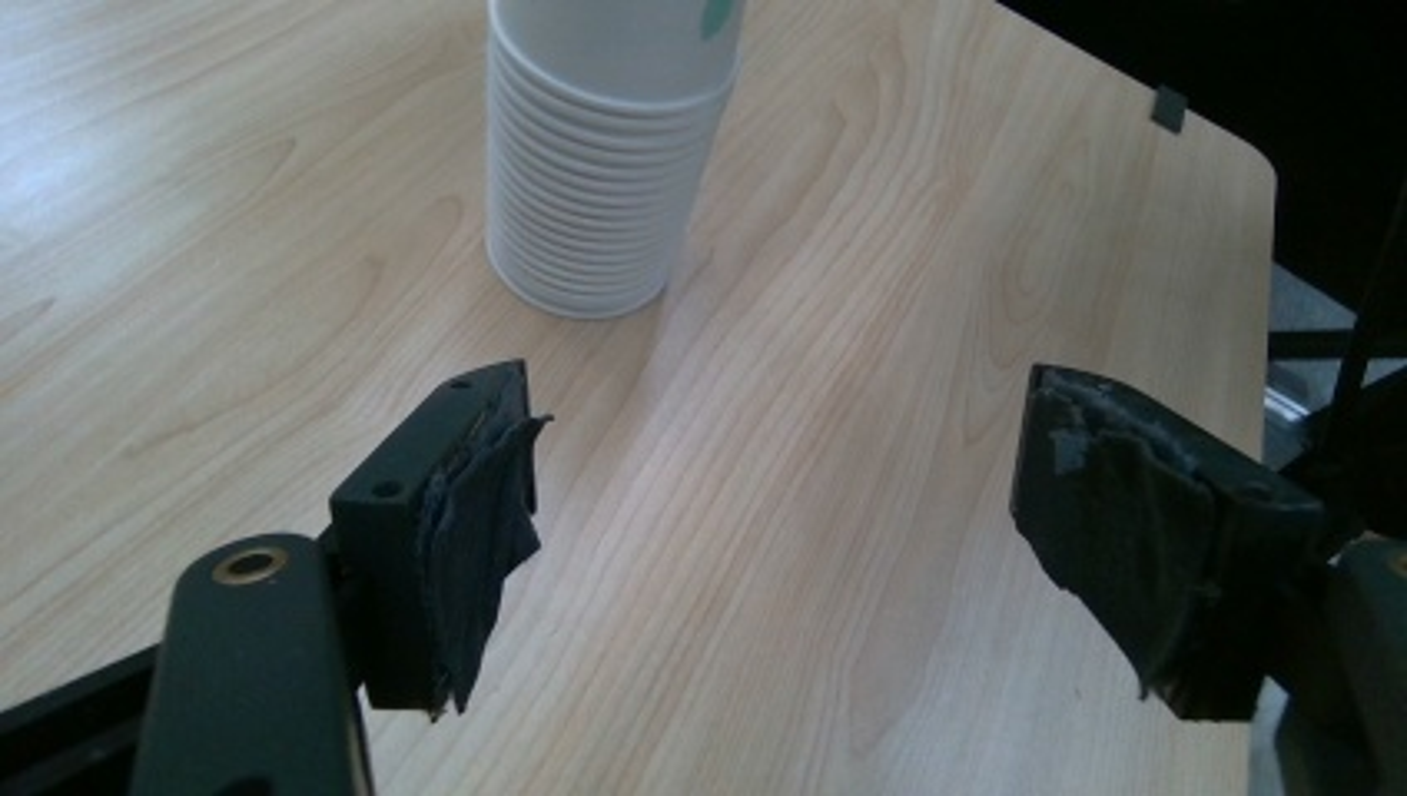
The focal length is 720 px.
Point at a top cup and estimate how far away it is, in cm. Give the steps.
Position in the image: (638, 54)
Edges: (519, 56), (735, 56)
Apparent size = 735 − 519 = 216 px
True size ≈ 5.8 cm
Distance from the camera = focal length × true size / apparent size = 720 × 5.8 / 216 = 19.3 cm
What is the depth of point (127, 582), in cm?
18.9
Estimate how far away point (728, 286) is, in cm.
29.4
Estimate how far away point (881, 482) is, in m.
0.26
